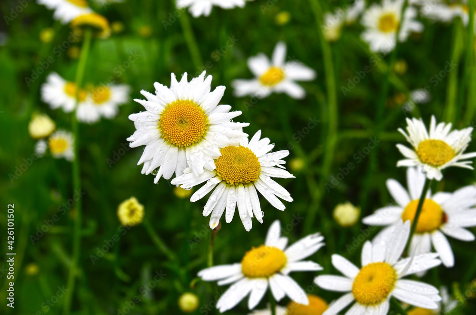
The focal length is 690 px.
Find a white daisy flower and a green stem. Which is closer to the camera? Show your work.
White daisy flower: pixel (183, 127), depth ≈ 22.4 cm
Green stem: pixel (418, 212), depth ≈ 24.9 cm
Comparison: 22.4 < 24.9
Closer: white daisy flower
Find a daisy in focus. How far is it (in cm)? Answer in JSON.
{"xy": [241, 181], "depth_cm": 22.2}
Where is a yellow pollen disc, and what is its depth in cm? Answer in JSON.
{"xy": [183, 123], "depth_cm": 22.5}
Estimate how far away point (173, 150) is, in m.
0.226
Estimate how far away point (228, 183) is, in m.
0.224
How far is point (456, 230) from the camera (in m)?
0.266
